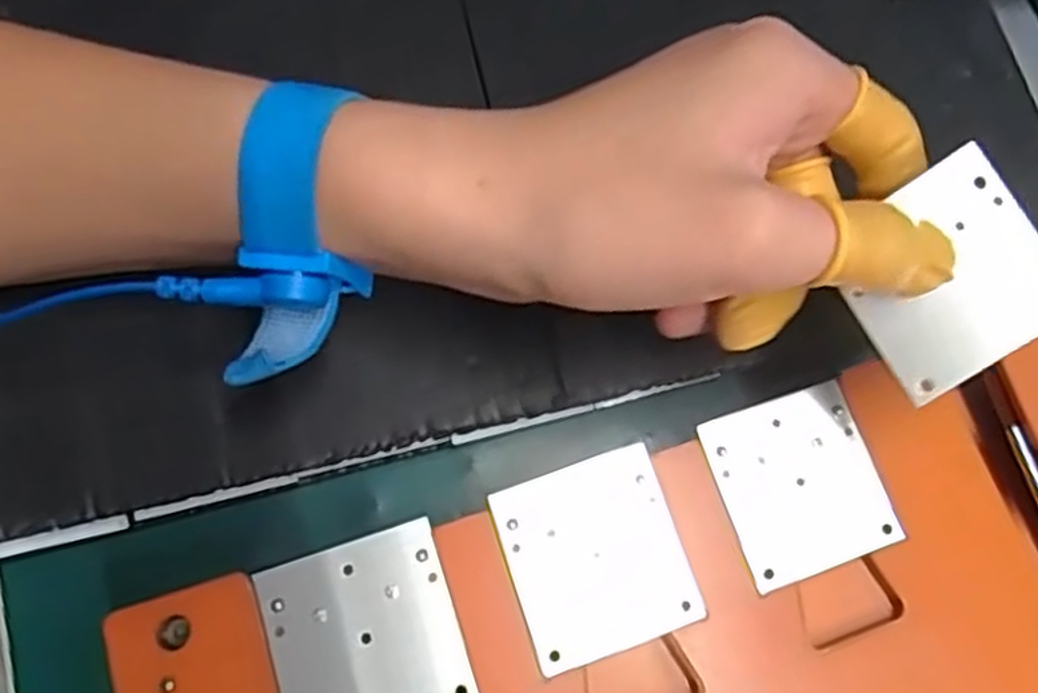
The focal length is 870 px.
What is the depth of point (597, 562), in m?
0.224
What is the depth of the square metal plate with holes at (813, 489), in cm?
23.7
